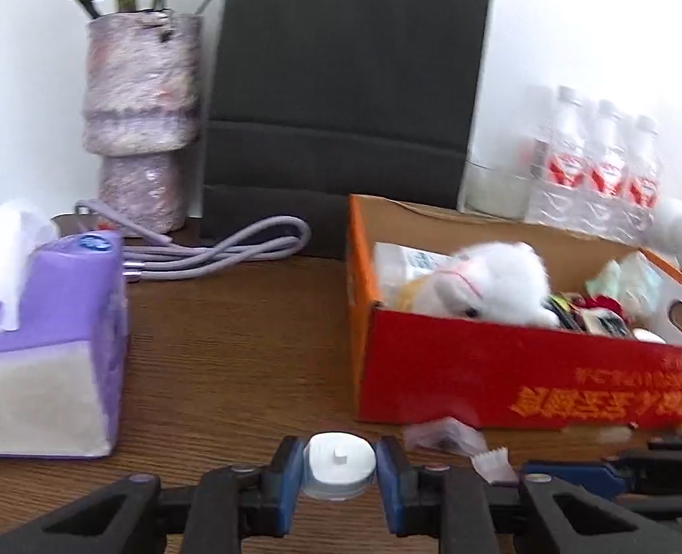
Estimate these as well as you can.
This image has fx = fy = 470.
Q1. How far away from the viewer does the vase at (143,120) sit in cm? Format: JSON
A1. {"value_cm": 40.8}

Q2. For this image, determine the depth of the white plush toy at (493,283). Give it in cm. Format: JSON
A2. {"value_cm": 21.0}

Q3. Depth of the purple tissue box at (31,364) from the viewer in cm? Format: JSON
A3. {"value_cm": 15.8}

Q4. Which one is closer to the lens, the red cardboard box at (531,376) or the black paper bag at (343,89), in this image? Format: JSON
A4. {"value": "red cardboard box"}

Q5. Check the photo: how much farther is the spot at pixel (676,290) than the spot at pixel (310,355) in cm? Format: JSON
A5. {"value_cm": 7.6}

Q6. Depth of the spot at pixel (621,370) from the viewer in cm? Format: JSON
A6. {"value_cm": 22.7}

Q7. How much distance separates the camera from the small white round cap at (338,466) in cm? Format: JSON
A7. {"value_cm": 12.1}

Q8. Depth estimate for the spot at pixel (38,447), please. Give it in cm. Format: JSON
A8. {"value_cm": 17.4}

